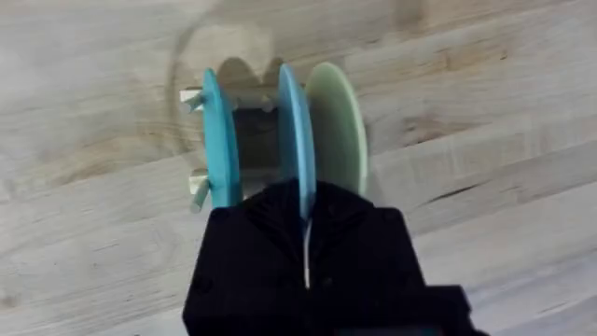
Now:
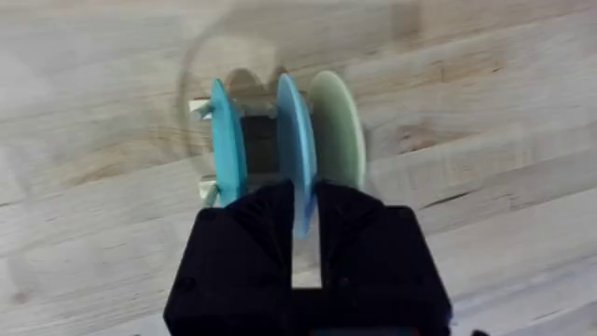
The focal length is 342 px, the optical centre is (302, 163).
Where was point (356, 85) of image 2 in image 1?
[358, 75]
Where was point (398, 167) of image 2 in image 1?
[402, 161]
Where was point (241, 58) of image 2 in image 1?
[234, 47]
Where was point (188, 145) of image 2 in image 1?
[182, 140]
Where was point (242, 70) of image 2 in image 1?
[235, 59]
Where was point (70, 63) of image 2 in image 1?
[53, 54]
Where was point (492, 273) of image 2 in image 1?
[497, 267]
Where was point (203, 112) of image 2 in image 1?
[194, 103]
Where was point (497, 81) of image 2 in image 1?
[505, 69]
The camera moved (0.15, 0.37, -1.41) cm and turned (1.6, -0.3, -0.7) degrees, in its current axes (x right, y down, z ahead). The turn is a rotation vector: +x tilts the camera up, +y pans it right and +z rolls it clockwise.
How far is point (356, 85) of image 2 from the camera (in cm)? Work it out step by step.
In image 1: (358, 75)
Lens distortion: small
Without the rotation = (358, 75) rotated by (-1.6, 0.3, 0.7) degrees = (360, 86)
Disparity in x = 360 − 356 = 4 px, too small to triangulate
Depth by eye ≈ 30.6 cm
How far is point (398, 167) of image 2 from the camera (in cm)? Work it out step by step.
In image 1: (402, 161)
Lens distortion: small
Without the rotation = (402, 161) rotated by (-1.6, 0.3, 0.7) degrees = (404, 172)
Disparity in x = 404 − 398 = 6 px, too small to triangulate
Depth by eye ≈ 32.8 cm
